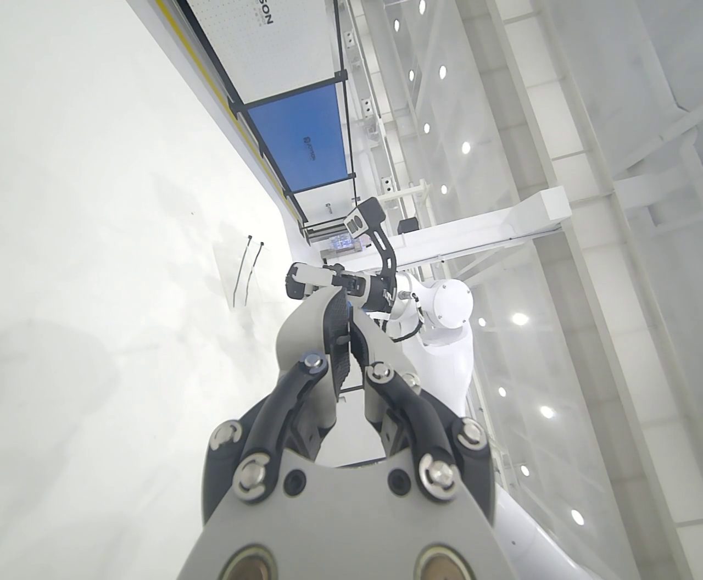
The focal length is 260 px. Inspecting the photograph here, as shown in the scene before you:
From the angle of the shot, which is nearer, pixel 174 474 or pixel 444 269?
pixel 174 474

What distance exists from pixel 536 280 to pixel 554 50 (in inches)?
96.91

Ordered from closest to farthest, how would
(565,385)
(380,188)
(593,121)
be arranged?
(593,121) → (565,385) → (380,188)

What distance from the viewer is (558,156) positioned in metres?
2.481

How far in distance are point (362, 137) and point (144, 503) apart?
576.0 centimetres

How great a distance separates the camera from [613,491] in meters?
2.624

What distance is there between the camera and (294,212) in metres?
3.524

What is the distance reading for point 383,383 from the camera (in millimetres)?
85

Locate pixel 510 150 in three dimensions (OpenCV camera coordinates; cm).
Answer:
(207.9, -200.3, 311.4)

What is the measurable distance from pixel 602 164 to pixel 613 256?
891mm

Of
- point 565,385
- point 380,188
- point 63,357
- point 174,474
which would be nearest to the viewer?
point 63,357

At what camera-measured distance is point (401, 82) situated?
4771 mm

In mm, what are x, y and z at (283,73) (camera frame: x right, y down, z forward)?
(-479, -1777, 1855)

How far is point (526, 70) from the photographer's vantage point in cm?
254.4

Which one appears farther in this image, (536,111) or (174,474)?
(536,111)

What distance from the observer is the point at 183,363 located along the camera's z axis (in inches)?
9.21

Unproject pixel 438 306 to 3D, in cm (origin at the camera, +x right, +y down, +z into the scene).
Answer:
(13.4, -0.2, 36.1)

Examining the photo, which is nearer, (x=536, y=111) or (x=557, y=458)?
(x=536, y=111)

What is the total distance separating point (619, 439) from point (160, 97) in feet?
13.778

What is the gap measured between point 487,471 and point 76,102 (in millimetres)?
332

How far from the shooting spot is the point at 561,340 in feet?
9.947

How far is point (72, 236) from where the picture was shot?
0.524ft

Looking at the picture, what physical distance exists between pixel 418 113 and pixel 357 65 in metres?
1.431
